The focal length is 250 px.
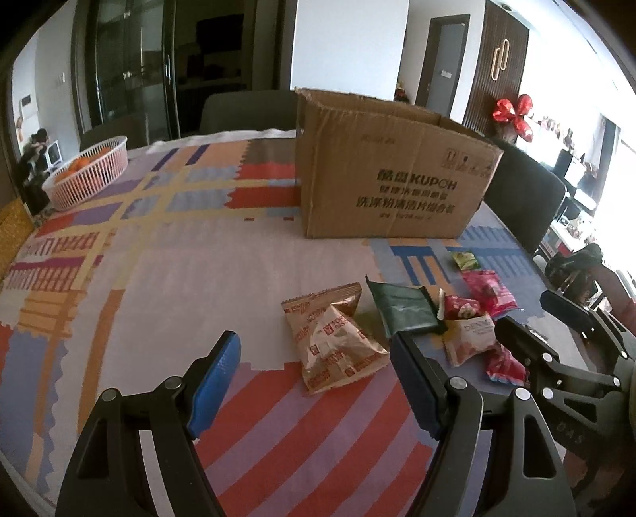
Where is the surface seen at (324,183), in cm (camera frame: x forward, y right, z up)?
(22.1, 0.9, 8.3)

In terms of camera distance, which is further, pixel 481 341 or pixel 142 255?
pixel 142 255

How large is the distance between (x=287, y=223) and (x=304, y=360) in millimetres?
178

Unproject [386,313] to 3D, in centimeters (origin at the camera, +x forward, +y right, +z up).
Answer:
(17.2, 5.2, -3.1)

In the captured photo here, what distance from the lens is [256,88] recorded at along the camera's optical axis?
117.8 centimetres

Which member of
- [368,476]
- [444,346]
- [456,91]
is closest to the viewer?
[368,476]

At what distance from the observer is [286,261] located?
0.253 m

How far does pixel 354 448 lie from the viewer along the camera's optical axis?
0.137m

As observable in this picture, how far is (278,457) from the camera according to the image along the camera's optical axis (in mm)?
129

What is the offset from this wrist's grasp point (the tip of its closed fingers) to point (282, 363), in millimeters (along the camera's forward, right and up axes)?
(48, -25, -37)

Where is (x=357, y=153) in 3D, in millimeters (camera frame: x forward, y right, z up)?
(200, 38, 105)

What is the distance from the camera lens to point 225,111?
0.610 metres

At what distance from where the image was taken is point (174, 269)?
23.1 centimetres

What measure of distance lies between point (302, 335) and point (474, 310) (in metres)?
0.170

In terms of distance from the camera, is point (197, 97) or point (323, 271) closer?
point (323, 271)

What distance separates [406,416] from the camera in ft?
0.502

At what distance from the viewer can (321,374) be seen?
0.526 ft

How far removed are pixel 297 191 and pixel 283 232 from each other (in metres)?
0.100

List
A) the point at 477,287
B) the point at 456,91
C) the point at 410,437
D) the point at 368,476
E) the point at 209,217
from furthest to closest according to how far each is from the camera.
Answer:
1. the point at 456,91
2. the point at 209,217
3. the point at 477,287
4. the point at 410,437
5. the point at 368,476

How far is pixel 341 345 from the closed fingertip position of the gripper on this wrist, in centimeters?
3.9

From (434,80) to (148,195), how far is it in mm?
3705

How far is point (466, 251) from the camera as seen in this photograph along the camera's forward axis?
0.295m

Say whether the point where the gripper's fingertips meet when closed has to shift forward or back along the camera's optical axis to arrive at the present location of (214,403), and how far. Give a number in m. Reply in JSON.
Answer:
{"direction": "back", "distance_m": 0.054}

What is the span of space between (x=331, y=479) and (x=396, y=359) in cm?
10.4

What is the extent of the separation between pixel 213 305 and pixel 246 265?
5.5 centimetres

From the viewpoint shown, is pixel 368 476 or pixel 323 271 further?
pixel 323 271

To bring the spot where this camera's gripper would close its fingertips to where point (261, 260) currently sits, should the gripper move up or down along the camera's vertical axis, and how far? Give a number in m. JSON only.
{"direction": "up", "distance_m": 0.045}
